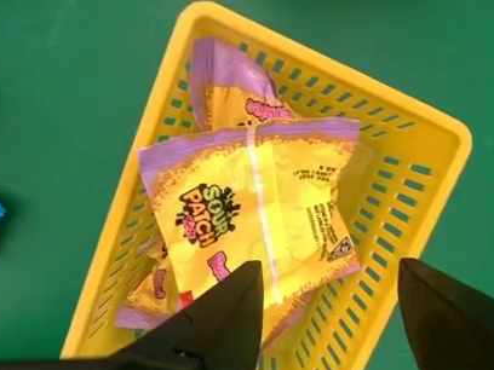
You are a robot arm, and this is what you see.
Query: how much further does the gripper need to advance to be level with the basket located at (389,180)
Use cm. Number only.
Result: 8.5
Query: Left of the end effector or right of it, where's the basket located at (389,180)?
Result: right
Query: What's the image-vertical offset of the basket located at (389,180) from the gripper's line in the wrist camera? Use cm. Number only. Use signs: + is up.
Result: 0.6
